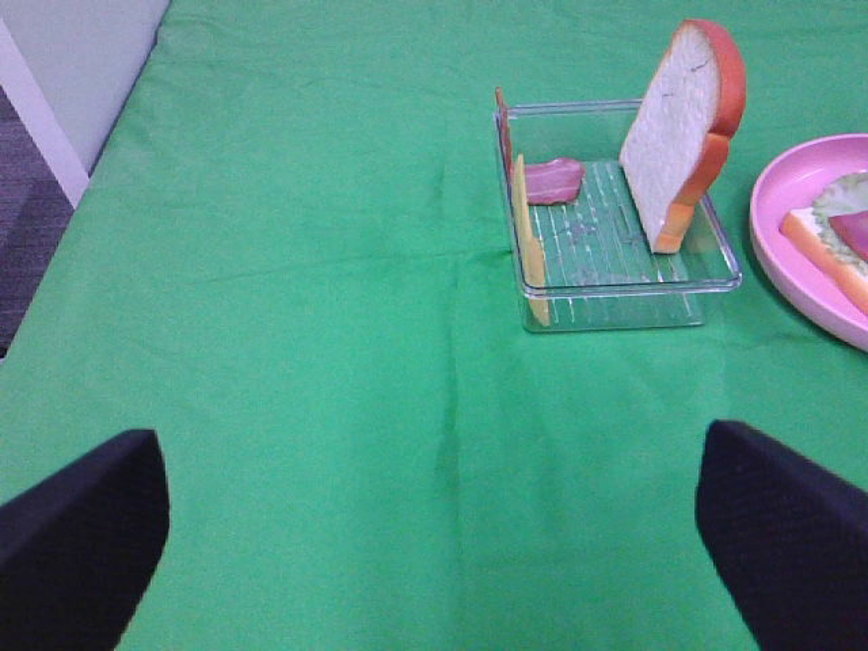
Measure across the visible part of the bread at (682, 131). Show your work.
Real span ≈ 13.5 cm
Opposite edges: (642, 224), (727, 31)
Apparent span = √((727 − 642)² + (224 − 31)²) = 211 px
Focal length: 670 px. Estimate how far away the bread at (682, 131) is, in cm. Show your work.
Distance = focal length × real span ÷ apparent span = 670 × 13.5 ÷ 211 = 42.9 cm
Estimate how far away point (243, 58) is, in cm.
65.9
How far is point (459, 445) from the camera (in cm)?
38.9
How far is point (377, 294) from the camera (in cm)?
46.4
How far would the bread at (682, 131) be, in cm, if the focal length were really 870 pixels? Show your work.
Distance = focal length × real span ÷ apparent span = 870 × 13.5 ÷ 211 = 55.7 cm
